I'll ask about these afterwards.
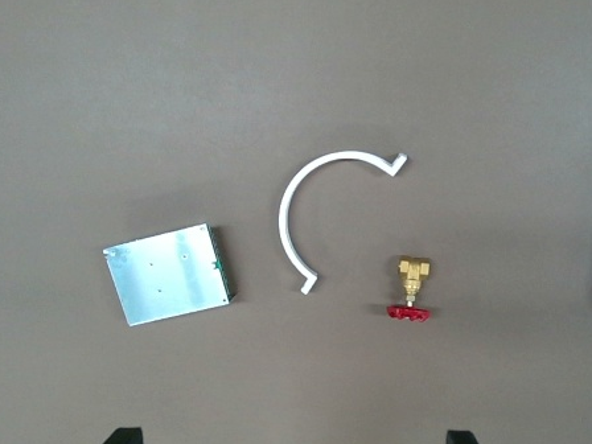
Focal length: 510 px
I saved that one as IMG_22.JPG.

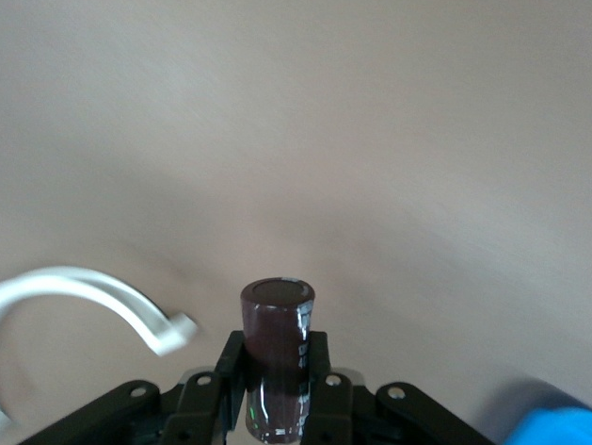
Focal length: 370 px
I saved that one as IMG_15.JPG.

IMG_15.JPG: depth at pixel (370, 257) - 27.5 centimetres.
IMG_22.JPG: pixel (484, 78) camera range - 57.9 centimetres.
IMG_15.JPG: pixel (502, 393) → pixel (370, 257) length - 16.6 centimetres.
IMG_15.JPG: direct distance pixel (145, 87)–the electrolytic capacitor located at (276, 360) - 20.5 centimetres.
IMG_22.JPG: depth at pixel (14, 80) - 63.8 centimetres.
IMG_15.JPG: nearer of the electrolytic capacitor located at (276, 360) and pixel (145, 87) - The electrolytic capacitor located at (276, 360).
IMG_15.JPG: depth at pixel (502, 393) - 29.8 centimetres.
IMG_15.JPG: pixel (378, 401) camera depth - 10.8 centimetres.
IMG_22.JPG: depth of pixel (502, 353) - 61.8 centimetres.
